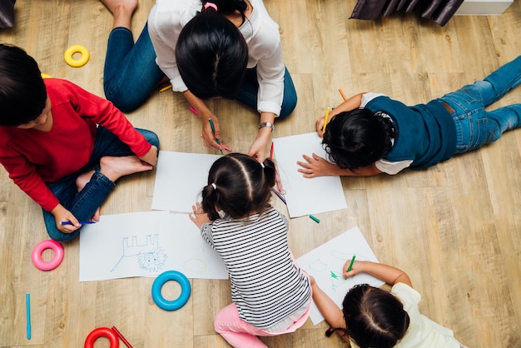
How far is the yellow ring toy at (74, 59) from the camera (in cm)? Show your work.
Edge pixels: (64, 56), (89, 56)
Actual span parallel to the image plane: about 8.0 cm
Apparent span = 89 - 64 = 25 px
Focal length: about 420 px
Depth = focal length * actual span / apparent span = 420 * 8.0 / 25 = 134.4 cm
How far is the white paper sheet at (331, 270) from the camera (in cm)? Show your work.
Edge pixels: (312, 323), (384, 282)
Actual span parallel to the image plane: about 23.5 cm
Apparent span = sqrt((384 - 312)^2 + (323 - 282)^2) = 83 px
Depth = focal length * actual span / apparent span = 420 * 23.5 / 83 = 118.9 cm
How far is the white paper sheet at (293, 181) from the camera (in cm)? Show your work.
Edge pixels: (299, 134), (319, 213)
Actual span parallel to the image plane: about 24.3 cm
Apparent span = sqrt((319 - 299)^2 + (213 - 134)^2) = 81 px
Depth = focal length * actual span / apparent span = 420 * 24.3 / 81 = 126.0 cm
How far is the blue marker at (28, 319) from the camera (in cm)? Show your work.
Edge pixels: (28, 293), (28, 339)
Actual span parallel to the image plane: about 12.6 cm
Apparent span = 339 - 293 = 46 px
Depth = focal length * actual span / apparent span = 420 * 12.6 / 46 = 115.0 cm
